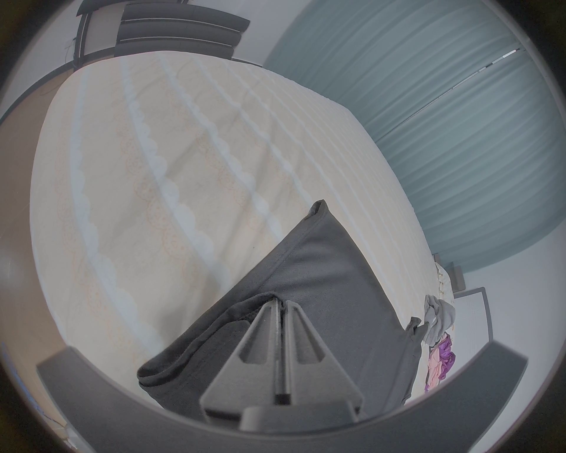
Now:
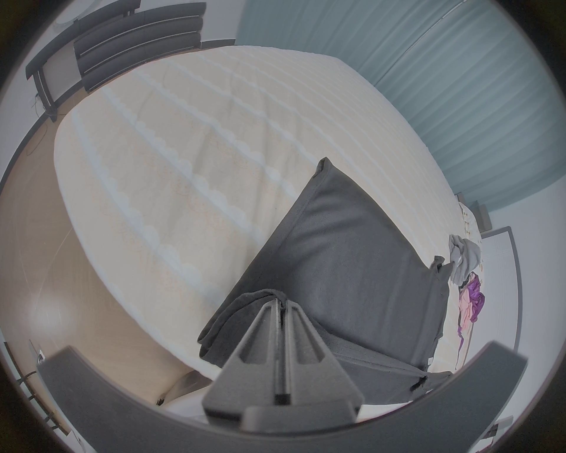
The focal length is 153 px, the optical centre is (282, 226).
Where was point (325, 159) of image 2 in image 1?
[322, 202]
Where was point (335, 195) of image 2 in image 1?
[325, 243]
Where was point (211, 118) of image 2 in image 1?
[210, 123]
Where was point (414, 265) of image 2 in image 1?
[392, 328]
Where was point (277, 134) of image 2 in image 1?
[276, 162]
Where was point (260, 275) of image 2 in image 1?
[214, 331]
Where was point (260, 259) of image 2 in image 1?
[218, 310]
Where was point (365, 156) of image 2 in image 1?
[359, 207]
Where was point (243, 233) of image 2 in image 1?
[205, 270]
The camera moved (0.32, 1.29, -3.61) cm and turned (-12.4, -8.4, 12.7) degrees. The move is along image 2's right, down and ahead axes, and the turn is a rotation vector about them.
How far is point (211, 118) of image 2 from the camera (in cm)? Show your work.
Match in image 1: (210, 123)
Lens distortion: too large to triangulate
Depth by eye ≈ 18.4 cm
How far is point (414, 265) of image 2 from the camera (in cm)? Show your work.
Match in image 1: (392, 328)
Lens distortion: too large to triangulate
Depth by eye ≈ 26.1 cm
